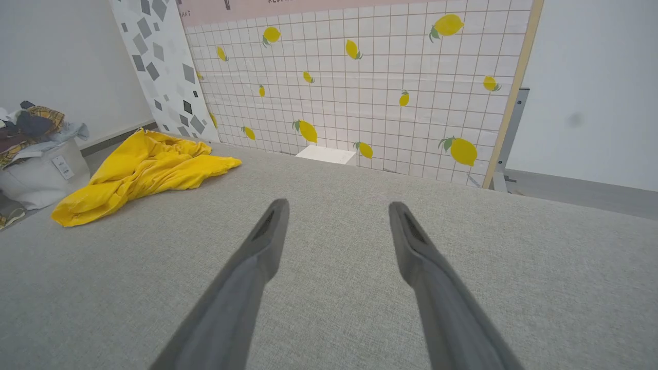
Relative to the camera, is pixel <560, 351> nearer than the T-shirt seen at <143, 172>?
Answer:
Yes.
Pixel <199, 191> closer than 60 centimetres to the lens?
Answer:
Yes.
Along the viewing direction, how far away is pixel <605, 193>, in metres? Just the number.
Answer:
0.842
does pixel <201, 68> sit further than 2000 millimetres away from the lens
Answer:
No.
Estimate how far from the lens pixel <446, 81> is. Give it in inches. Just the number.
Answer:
28.9
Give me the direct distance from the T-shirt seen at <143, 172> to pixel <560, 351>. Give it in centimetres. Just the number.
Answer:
51.4
